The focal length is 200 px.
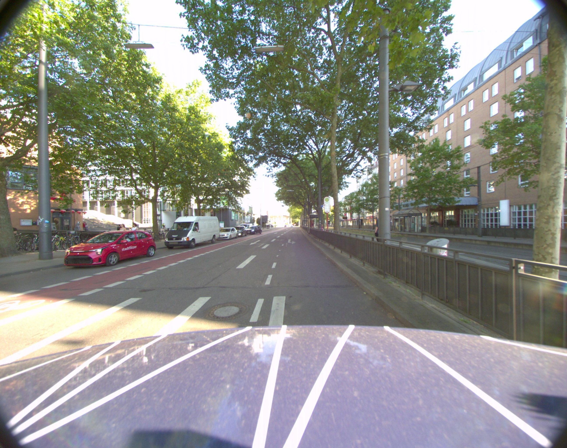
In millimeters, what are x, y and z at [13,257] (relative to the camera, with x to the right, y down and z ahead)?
(-14431, 1672, 10611)

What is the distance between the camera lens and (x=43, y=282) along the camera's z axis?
21.4 feet

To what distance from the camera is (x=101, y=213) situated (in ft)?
200

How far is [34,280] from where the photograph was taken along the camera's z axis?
690 centimetres

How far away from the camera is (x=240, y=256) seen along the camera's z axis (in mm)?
10791

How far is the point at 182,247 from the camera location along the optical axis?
14051 millimetres

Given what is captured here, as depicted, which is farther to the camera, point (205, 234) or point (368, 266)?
point (205, 234)

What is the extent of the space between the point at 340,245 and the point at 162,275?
7.33 meters

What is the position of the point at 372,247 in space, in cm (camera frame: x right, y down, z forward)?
(240, 58, 541)

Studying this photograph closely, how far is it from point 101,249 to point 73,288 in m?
2.63

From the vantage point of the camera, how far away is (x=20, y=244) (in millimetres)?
12375

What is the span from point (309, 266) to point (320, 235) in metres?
7.74

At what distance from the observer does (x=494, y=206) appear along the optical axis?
1140 inches

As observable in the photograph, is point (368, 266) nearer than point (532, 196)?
Yes

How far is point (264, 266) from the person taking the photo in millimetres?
8058

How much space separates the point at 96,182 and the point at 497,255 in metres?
31.3

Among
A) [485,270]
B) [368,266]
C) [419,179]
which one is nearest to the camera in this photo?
[485,270]

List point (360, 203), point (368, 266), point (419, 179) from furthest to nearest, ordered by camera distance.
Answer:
1. point (360, 203)
2. point (419, 179)
3. point (368, 266)

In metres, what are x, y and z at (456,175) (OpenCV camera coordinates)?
(20.37, -5.99, 23.64)

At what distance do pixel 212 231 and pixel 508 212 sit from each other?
38.0 meters

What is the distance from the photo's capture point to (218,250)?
14.0m

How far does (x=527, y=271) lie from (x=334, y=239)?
6.85 metres

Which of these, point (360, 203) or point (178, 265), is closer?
point (178, 265)
